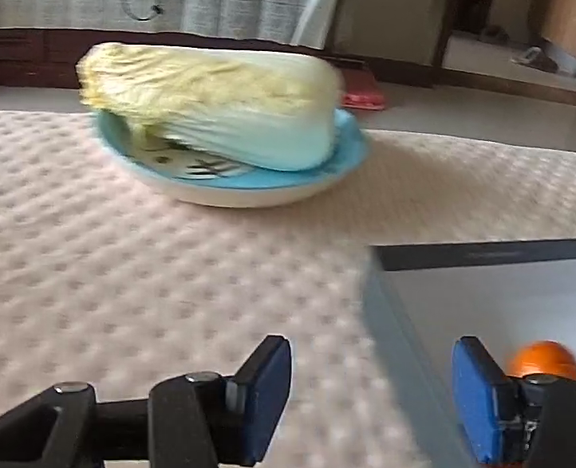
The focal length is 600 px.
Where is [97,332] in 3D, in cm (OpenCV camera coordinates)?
(-9.6, 4.9, 28.5)

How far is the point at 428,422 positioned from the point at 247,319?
0.12m

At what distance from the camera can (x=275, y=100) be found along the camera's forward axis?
1.294ft

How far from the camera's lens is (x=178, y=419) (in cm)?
8.8

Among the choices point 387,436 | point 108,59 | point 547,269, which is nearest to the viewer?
point 387,436

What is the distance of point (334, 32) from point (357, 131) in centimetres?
174.8

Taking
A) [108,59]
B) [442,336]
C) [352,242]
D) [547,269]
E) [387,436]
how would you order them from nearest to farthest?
[387,436], [442,336], [547,269], [352,242], [108,59]

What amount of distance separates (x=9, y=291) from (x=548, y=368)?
0.903 feet

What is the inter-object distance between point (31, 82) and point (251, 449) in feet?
5.99

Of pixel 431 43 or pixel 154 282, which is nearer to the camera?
pixel 154 282

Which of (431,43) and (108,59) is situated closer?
(108,59)

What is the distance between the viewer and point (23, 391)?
245 mm

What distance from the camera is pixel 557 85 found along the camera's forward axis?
2.63m

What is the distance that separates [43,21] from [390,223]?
1.55 meters

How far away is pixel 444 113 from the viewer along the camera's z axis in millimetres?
2066

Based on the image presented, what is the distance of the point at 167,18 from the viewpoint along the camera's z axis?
5.301 ft

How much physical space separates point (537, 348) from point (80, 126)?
38.6 centimetres

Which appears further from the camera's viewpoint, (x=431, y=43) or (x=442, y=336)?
(x=431, y=43)

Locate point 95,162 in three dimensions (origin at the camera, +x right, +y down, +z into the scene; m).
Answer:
(-0.144, -0.052, 0.426)

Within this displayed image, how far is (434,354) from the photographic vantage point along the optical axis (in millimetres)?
292

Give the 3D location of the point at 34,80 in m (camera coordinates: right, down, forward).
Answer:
(-0.788, -0.457, 1.671)

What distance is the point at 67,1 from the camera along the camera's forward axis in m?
1.55

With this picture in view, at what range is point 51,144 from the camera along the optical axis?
0.43 meters
